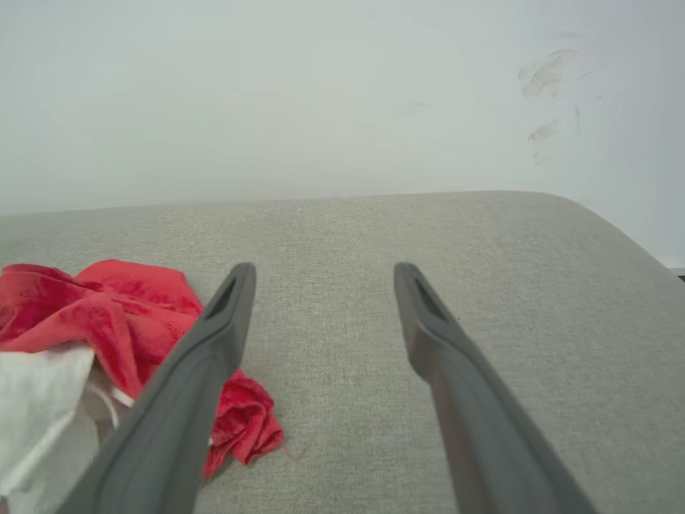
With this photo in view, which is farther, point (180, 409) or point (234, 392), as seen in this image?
point (234, 392)

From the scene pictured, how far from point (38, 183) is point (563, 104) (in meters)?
0.925

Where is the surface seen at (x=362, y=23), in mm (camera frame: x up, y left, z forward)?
(329, -29, 483)

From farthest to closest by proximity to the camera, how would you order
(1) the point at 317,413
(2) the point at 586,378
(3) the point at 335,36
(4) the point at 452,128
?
(4) the point at 452,128 > (3) the point at 335,36 > (2) the point at 586,378 > (1) the point at 317,413

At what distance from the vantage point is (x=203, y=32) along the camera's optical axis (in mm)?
477

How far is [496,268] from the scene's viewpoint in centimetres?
31.7

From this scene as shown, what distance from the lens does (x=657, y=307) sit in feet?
0.928

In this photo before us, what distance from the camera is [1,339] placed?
15.4 cm

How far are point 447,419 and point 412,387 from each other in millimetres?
159

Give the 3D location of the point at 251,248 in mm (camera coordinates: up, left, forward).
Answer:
(9, 90, 339)

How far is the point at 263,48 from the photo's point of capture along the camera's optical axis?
19.45 inches

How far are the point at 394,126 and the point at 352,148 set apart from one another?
7.6 cm

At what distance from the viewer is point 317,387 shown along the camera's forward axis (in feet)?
0.722

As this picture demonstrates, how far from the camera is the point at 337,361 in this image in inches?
9.26

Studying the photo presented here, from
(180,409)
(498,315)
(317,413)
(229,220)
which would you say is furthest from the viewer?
(229,220)

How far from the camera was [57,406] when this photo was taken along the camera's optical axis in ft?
0.451

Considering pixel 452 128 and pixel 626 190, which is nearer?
pixel 452 128

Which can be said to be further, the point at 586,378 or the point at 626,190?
the point at 626,190

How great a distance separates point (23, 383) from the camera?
0.439ft

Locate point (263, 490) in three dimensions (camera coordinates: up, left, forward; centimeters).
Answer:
(-12.1, 4.1, 17.7)

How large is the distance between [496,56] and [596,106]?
7.51 inches

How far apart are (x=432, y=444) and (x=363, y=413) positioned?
4.1cm

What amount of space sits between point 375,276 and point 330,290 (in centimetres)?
4.3
